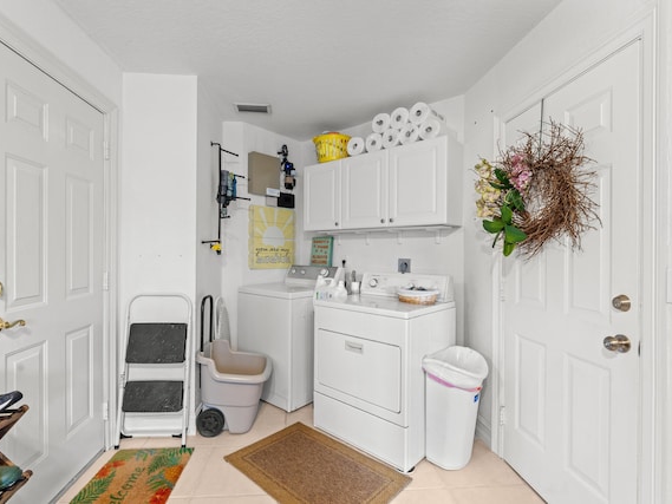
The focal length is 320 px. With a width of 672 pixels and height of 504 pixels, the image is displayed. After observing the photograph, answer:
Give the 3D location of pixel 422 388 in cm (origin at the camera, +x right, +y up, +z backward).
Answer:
(52, -83, -198)

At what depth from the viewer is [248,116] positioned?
283 centimetres

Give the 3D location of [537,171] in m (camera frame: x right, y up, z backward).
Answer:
(1.01, 0.40, -1.67)

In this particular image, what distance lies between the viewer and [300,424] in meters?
2.38

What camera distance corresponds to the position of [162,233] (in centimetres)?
214

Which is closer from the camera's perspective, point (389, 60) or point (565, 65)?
point (565, 65)

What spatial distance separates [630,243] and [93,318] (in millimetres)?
2711

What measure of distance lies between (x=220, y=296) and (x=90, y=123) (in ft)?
5.00

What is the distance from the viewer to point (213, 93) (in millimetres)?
2434

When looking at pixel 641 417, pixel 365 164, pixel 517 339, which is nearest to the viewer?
pixel 641 417

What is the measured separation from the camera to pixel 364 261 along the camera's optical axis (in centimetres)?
304

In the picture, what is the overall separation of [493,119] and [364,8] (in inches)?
42.5

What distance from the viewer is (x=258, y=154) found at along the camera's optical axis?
9.86 ft

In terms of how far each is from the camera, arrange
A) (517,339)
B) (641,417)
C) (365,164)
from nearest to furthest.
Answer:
(641,417) → (517,339) → (365,164)

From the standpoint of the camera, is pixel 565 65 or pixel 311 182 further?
pixel 311 182

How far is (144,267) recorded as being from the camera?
2.13 m

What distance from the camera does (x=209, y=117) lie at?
2.47 meters

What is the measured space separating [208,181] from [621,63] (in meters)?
2.41

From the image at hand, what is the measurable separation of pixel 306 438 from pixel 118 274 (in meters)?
1.67

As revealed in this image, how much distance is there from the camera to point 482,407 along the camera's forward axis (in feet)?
7.39

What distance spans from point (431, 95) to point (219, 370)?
8.84 feet

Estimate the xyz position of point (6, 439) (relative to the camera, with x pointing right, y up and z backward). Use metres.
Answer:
(-1.41, -0.80, -1.33)
